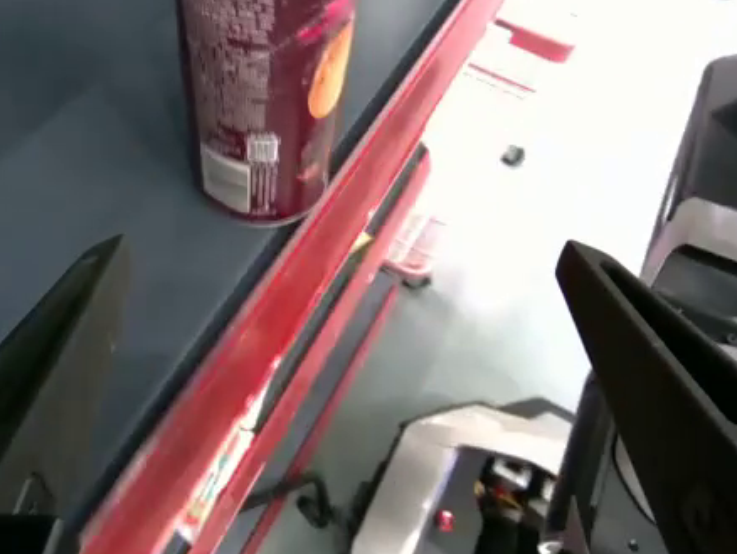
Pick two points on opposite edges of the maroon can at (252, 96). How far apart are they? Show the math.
Real span: about 5.7 cm
Endpoints: (190, 96), (339, 96)
Span in the image = 339 - 190 = 149 px
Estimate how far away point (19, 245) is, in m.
0.249
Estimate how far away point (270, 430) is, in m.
0.648
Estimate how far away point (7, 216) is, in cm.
25.6
